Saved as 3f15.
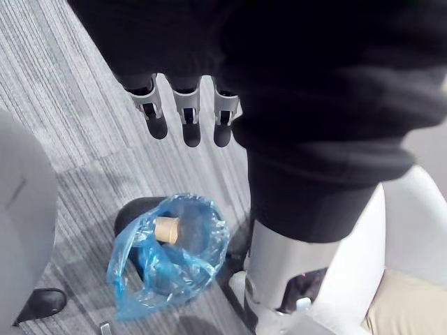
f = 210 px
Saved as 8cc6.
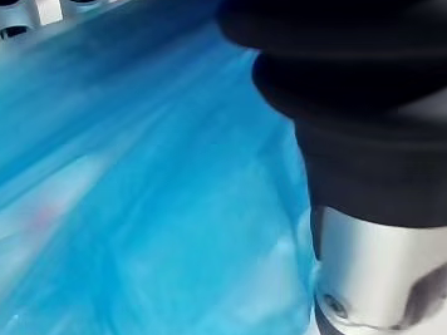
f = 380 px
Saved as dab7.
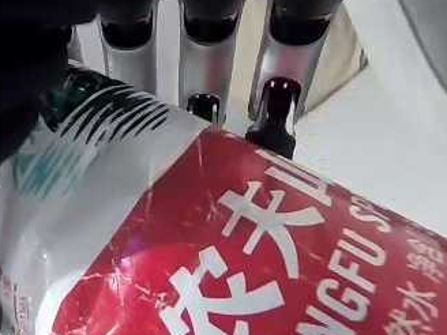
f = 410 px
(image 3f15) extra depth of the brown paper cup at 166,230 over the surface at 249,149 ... 513 mm
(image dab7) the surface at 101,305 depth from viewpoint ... 69 mm
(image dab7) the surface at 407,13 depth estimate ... 471 mm
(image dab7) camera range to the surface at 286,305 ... 69 mm
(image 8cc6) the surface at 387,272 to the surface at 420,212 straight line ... 13 mm
